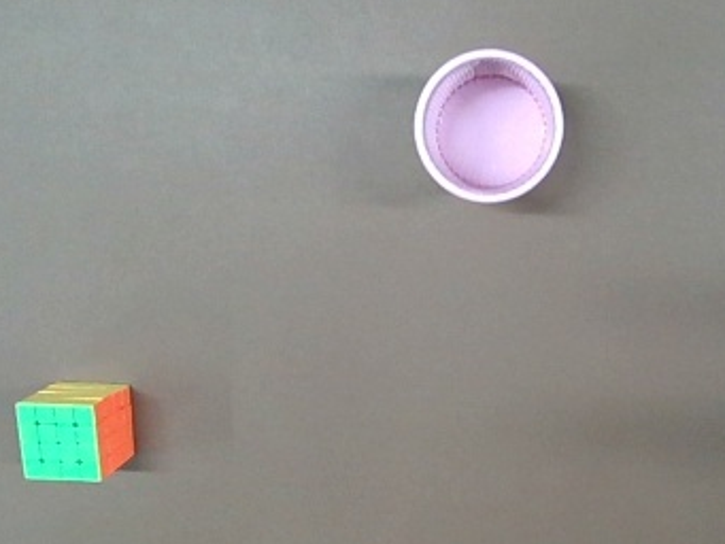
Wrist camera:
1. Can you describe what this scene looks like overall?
A puzzle cube and a round, open container rest on a plain surface, seen from above. The cube is near the lower left corner and the container is toward the upper right. The rest of the surface is empty.
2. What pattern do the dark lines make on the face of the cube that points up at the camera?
A grid of small squares
3. Please tell me the depth of the point at x=307, y=81 as seen from the camera.
About 61.3 cm
4. Would you say the point at x=558, y=275 lies more than 85 cm from where the camera is?
No
5. What's the distance from my viewpoint to the light pink cup @ x=487, y=128?
About 59.1 cm
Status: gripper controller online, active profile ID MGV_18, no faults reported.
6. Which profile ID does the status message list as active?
The active profile ID is MGV_18.
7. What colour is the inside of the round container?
Light pink
8. Give the depth of the point at x=166, y=219 relative to the camera.
About 64.4 cm
